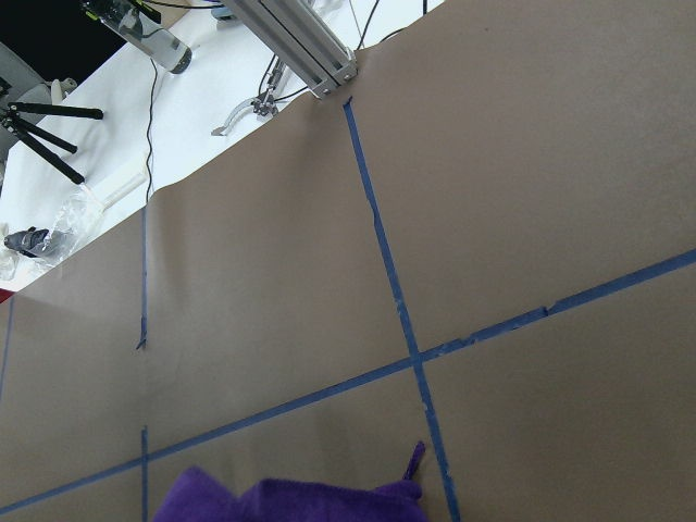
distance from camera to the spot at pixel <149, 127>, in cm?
Roughly 111.0 centimeters.
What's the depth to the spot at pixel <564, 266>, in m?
The depth is 0.436 meters.
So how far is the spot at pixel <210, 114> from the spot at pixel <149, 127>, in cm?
20.3 centimeters
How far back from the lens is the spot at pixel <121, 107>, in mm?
Looks like 1217 millimeters.
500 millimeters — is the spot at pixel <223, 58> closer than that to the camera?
no
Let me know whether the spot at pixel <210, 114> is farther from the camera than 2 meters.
no
